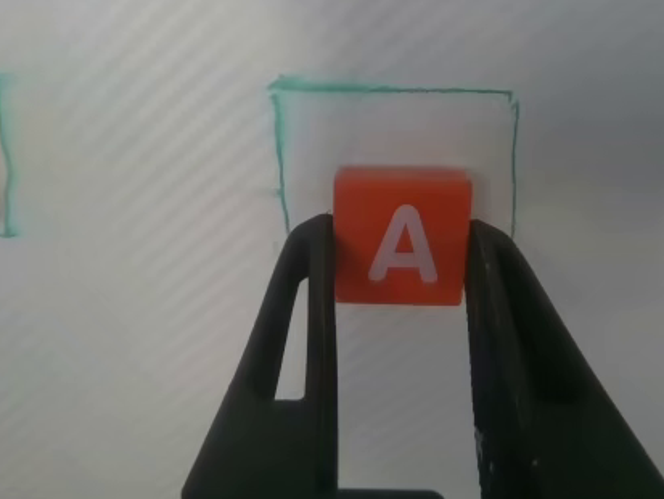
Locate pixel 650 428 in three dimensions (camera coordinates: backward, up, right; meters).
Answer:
(-0.150, -0.054, 0.095)

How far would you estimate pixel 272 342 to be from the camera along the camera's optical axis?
0.304 ft

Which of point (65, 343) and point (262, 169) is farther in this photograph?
point (65, 343)

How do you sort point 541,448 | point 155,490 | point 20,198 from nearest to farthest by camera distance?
point 541,448
point 20,198
point 155,490

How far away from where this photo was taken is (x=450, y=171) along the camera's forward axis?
0.124m

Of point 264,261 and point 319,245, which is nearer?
point 319,245

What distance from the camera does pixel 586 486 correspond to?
0.209 ft

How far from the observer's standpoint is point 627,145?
4.75 inches

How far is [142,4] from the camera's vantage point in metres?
0.117

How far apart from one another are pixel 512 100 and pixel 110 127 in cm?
9.5

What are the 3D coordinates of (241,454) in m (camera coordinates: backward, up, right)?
(-0.071, -0.028, -0.012)

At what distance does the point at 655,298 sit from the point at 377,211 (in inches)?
3.23

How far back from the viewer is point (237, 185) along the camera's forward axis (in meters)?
0.131

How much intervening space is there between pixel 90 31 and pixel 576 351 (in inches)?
4.74

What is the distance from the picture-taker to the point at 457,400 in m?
0.150

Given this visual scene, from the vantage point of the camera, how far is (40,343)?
0.497 ft

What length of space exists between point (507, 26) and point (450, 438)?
4.49 inches

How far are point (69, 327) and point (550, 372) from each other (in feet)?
0.419

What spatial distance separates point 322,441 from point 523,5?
9.8 centimetres

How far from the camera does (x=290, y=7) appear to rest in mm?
115

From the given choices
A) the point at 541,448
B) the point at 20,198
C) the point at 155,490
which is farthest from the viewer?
the point at 155,490

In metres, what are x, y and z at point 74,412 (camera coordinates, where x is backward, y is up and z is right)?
(-0.160, -0.050, -0.078)

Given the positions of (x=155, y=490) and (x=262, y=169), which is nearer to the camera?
(x=262, y=169)
